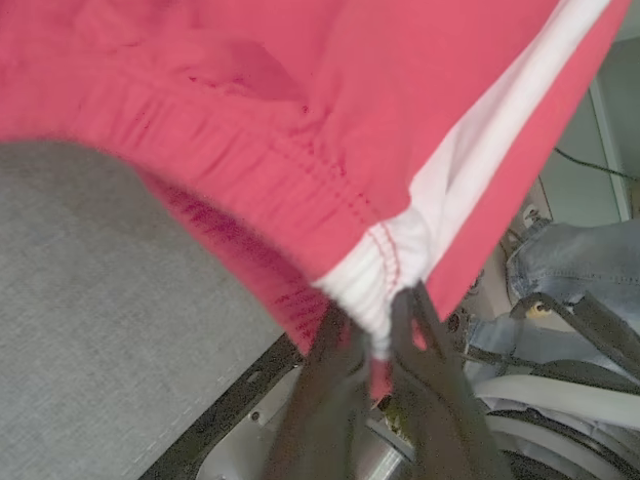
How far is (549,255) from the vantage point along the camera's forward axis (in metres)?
0.888

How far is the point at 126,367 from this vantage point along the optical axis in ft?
0.659

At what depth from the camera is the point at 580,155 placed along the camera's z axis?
101.8 centimetres

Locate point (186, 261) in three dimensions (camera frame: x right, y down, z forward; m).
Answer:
(-0.053, 0.008, 0.207)

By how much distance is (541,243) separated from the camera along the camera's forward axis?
911 mm

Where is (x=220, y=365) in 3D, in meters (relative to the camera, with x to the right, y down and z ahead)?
(-0.045, 0.057, 0.234)

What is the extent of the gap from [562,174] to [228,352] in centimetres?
103.1

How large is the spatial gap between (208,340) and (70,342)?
0.189ft

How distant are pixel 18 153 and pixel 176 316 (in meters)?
0.082

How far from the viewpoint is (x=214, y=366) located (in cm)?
23.2

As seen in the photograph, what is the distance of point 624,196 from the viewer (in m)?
1.011

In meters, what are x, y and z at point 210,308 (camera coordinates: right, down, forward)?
(-0.046, 0.029, 0.222)

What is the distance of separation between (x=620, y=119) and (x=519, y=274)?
1.359ft

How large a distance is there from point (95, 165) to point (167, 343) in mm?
75

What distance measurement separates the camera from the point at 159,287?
203mm

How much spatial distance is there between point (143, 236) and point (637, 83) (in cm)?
107.5

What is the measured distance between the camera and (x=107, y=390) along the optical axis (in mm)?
197

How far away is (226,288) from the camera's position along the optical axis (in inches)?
8.79
